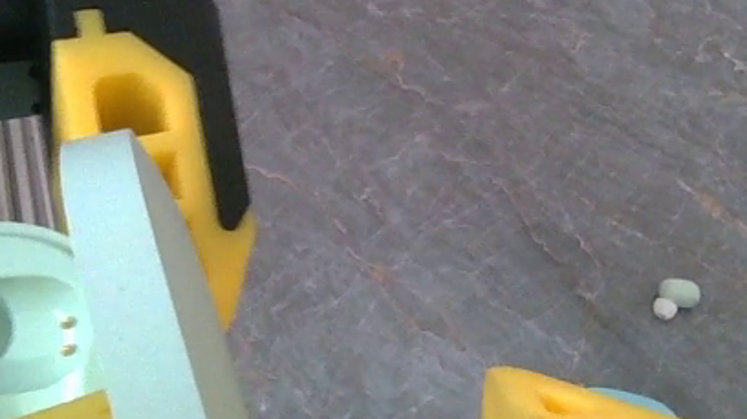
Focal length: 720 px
Dragging a cursor across the photo from the left edge to the right edge, which would it pass first, the lid @ <147, 324> or the earbud @ <672, 297>?
the lid

Putting the earbud @ <672, 297> and the lid @ <147, 324> in a lunchbox without changing their sideways order in the image, on which side does the earbud @ <672, 297> end up: left or right?
right

